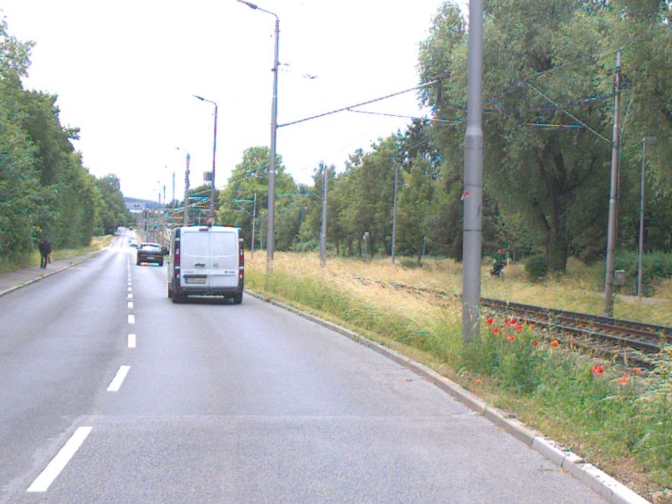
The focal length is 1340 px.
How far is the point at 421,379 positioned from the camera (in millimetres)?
15694

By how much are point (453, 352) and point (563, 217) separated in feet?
188

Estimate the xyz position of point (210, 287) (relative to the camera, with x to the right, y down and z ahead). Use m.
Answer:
(-3.19, 0.87, 33.96)

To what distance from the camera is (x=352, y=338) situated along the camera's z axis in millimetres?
22208

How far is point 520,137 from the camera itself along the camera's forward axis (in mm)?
67827

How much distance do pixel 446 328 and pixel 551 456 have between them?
7868 millimetres

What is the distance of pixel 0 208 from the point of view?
52.6 m

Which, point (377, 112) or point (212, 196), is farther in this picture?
point (212, 196)

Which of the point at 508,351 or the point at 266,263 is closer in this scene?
the point at 508,351

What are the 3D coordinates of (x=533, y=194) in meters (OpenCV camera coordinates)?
(10.59, -2.91, 71.66)

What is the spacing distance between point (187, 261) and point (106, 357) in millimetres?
15937

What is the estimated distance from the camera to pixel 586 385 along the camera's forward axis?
45.0 ft

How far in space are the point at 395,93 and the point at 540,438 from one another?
1324 inches

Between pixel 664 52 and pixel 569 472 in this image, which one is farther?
pixel 664 52

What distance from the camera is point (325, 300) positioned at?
3058cm

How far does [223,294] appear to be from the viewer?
112 feet

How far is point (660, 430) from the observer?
31.6 feet

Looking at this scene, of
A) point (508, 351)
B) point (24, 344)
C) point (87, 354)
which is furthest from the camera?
point (24, 344)

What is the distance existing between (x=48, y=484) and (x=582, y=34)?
200 feet

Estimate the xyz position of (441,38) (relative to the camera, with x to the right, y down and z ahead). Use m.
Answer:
(5.98, -11.56, 75.69)

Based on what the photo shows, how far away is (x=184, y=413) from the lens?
1244 centimetres

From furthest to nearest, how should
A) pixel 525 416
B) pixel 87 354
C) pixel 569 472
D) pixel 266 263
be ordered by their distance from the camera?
1. pixel 266 263
2. pixel 87 354
3. pixel 525 416
4. pixel 569 472

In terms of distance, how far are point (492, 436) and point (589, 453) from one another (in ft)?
4.68
